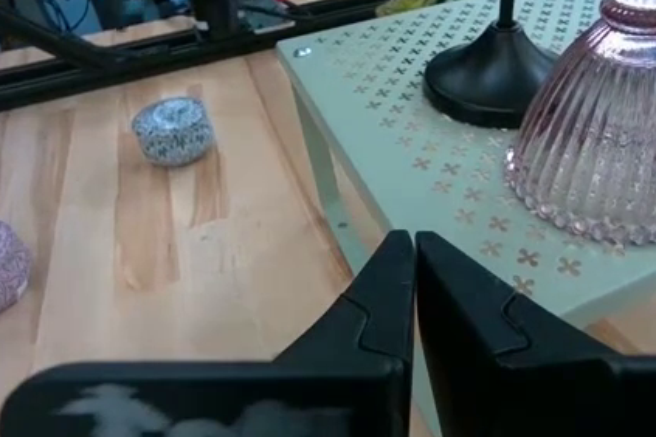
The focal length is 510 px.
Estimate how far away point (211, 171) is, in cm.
42.8
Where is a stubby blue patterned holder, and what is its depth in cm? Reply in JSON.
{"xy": [171, 127], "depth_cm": 41.4}
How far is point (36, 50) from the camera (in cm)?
63.7
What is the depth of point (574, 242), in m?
0.153
